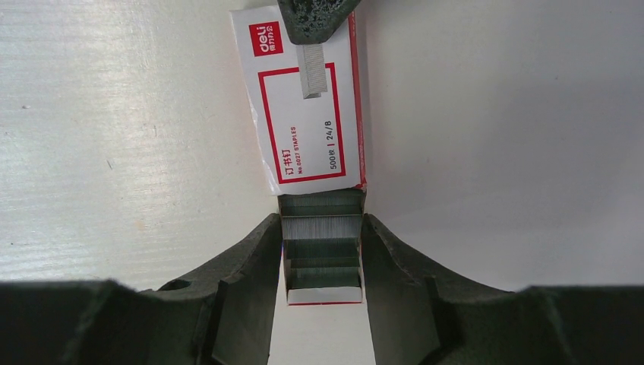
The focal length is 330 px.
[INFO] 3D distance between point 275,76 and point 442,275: 8 centimetres
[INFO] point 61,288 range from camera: 3 centimetres
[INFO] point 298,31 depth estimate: 10 centimetres
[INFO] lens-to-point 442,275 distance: 8 centimetres
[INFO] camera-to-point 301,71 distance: 11 centimetres
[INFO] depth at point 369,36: 12 centimetres
